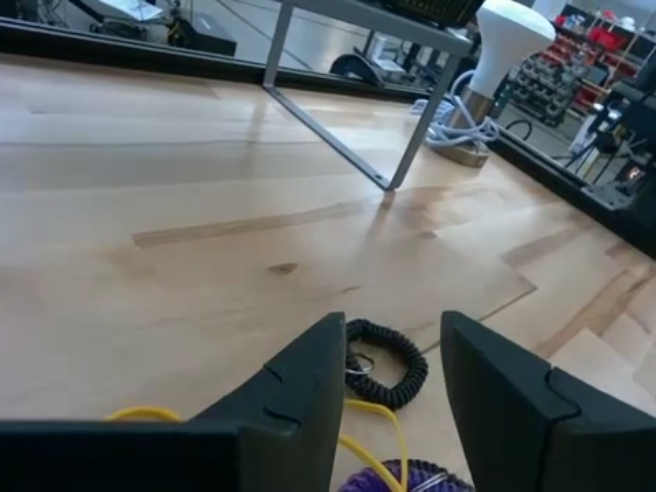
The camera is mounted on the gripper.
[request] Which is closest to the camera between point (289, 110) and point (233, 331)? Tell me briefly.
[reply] Point (233, 331) is the nearer one.
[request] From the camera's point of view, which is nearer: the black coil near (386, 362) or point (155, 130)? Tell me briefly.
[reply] It's the black coil near (386, 362).
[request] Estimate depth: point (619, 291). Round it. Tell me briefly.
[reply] Roughly 39 centimeters.
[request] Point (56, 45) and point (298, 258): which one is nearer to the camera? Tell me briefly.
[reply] The nearer one is point (298, 258).
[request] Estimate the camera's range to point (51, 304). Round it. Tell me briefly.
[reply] 19 centimeters from the camera.
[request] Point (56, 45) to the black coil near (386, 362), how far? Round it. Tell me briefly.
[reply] My estimate is 36 centimeters.
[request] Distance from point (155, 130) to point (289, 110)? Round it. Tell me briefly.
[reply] Around 17 centimeters, point to point.
